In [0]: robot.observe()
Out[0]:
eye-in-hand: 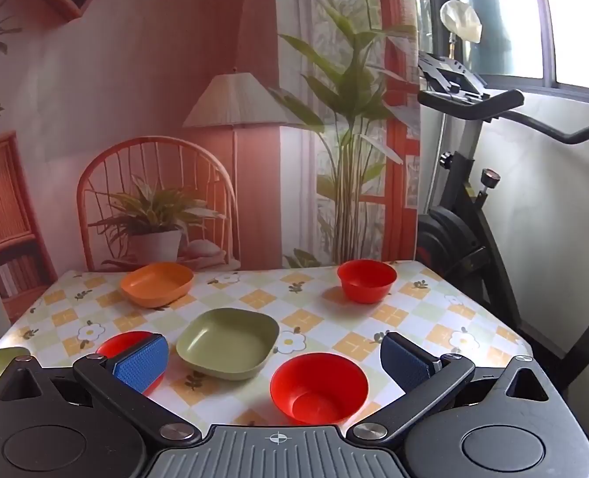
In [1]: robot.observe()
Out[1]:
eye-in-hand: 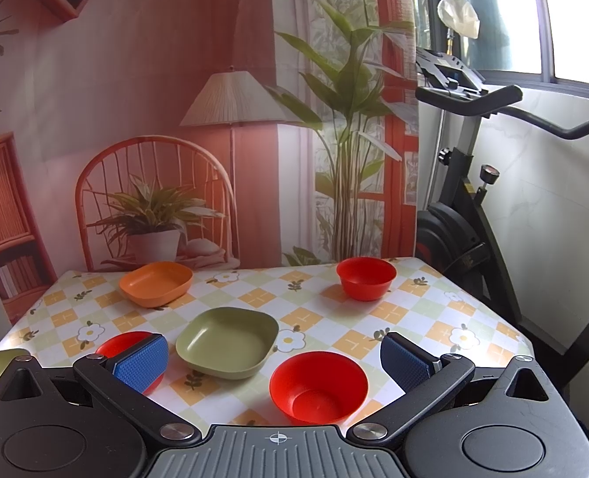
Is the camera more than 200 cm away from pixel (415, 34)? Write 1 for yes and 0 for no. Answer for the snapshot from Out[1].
0

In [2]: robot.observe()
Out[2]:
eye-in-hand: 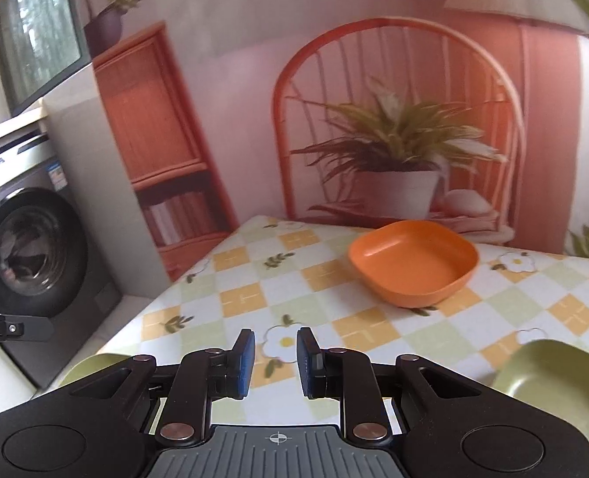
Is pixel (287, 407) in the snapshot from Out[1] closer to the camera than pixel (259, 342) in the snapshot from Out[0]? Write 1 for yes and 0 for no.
1

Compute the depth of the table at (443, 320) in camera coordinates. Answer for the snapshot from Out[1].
54.5 cm

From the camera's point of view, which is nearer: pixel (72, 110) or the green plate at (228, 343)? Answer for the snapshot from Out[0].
the green plate at (228, 343)

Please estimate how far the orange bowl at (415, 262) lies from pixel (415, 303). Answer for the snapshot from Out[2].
9.4 cm

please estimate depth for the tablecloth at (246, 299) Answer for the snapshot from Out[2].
41.2 cm

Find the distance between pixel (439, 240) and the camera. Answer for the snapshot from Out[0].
95.8 cm

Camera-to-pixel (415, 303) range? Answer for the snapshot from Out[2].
32.8 cm

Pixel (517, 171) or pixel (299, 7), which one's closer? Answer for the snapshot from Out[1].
pixel (299, 7)

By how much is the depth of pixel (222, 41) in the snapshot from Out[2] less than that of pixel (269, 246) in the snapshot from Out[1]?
42.9 cm

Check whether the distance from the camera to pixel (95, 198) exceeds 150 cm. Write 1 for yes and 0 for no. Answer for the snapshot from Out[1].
0

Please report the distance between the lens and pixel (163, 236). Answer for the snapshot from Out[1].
81.1 cm

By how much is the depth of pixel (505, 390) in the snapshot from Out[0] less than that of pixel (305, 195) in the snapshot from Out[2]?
54.9 cm

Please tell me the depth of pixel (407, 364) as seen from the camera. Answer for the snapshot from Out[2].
8.4 cm

